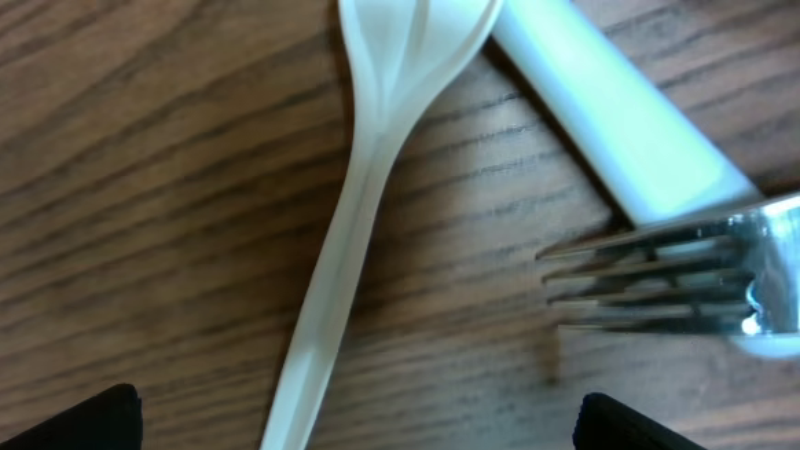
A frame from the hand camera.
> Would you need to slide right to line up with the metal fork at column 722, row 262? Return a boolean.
true
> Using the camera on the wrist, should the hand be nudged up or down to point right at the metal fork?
The gripper should go up.
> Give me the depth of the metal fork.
Somewhere near 8.2 centimeters.
